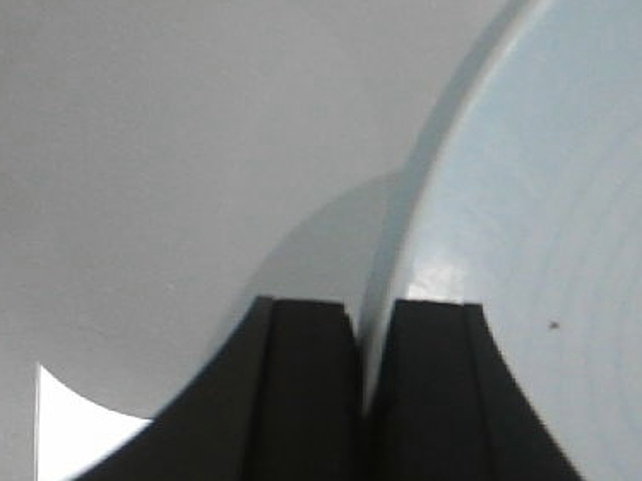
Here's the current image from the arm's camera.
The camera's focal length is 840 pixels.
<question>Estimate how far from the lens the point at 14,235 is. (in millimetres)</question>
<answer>The camera is 185mm from the point at 14,235.</answer>
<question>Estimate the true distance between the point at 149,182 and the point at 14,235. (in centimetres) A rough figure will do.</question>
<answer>That's roughly 3cm.</answer>
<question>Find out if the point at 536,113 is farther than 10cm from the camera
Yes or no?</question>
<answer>yes</answer>
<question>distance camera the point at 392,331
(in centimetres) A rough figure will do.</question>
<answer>That's 11cm.</answer>
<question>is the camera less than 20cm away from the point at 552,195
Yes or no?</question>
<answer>yes</answer>
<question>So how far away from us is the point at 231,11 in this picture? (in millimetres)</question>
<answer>Approximately 205mm.</answer>
